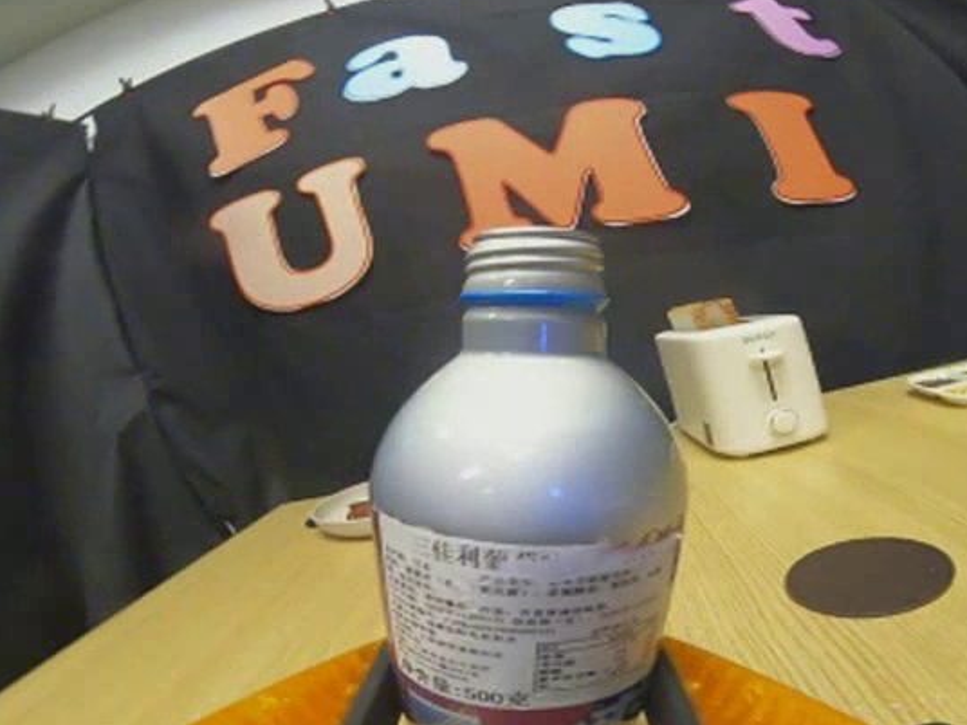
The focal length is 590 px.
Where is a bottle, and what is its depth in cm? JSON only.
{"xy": [525, 475], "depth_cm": 9.6}
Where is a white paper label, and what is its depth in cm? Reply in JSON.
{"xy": [525, 624], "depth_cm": 10.1}
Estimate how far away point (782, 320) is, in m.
0.554
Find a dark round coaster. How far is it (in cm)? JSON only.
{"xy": [861, 579], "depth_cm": 27.8}
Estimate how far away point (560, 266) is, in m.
0.101
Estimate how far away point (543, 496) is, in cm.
9.5
